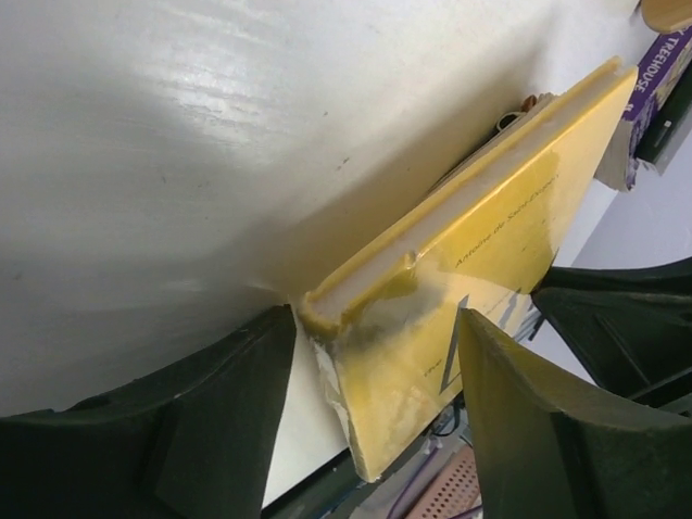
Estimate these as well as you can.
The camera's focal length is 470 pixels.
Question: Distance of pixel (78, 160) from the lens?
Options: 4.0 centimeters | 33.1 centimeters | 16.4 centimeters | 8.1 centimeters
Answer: 8.1 centimeters

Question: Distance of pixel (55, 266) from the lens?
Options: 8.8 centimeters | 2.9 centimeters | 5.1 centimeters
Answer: 8.8 centimeters

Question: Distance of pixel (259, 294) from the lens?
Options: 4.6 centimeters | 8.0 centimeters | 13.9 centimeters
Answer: 13.9 centimeters

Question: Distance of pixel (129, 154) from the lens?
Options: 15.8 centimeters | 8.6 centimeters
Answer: 8.6 centimeters

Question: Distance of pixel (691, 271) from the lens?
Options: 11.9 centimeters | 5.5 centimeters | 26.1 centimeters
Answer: 26.1 centimeters

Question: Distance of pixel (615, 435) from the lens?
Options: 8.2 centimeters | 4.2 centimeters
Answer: 4.2 centimeters

